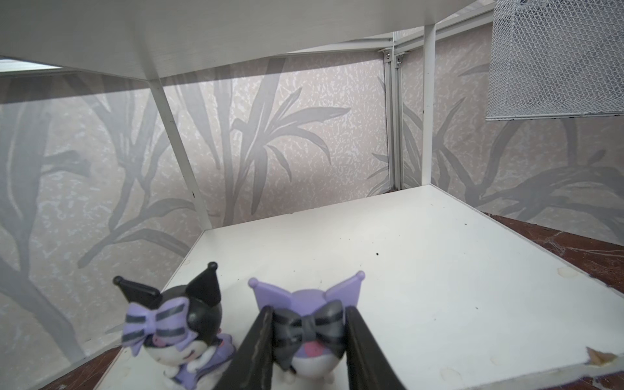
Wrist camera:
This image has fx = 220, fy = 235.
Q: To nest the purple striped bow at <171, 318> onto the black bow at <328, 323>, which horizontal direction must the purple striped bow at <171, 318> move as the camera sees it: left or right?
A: right
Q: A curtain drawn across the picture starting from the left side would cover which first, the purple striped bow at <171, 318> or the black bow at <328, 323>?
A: the purple striped bow
